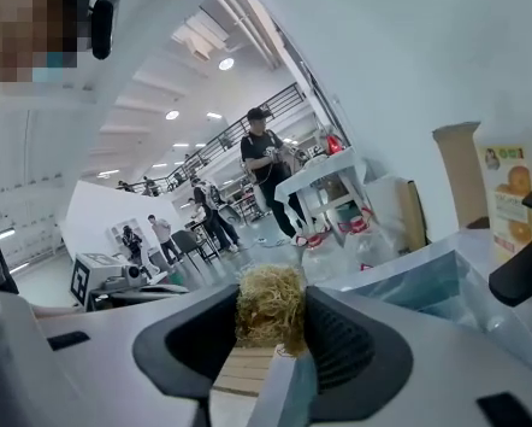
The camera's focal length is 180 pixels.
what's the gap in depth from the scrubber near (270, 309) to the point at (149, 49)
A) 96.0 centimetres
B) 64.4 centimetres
A

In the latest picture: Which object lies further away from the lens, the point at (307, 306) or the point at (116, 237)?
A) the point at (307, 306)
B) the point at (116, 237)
B

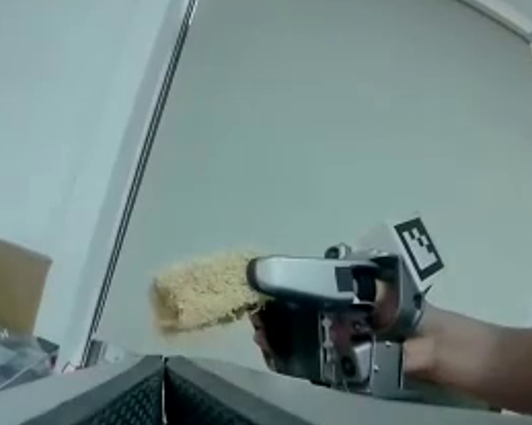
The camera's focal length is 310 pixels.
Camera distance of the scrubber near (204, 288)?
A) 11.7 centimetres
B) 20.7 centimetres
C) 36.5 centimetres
B

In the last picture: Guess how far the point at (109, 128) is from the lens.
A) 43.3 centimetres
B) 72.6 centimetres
B

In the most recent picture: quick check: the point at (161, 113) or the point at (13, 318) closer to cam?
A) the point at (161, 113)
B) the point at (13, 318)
B

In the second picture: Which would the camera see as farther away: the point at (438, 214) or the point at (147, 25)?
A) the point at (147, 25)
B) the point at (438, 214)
B

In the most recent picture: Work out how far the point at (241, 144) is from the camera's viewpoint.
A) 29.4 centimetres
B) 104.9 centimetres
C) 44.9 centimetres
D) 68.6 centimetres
B

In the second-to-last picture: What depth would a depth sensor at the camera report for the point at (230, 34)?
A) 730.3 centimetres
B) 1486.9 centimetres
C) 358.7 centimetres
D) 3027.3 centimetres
C

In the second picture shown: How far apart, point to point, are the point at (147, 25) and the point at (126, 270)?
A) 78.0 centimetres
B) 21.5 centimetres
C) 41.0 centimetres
A

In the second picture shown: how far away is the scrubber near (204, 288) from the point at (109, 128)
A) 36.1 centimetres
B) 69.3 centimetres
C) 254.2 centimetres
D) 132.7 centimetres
B

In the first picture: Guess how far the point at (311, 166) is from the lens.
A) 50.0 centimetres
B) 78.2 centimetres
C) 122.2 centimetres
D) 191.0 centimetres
C

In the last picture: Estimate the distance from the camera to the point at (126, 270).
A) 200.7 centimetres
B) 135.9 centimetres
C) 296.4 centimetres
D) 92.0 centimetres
D

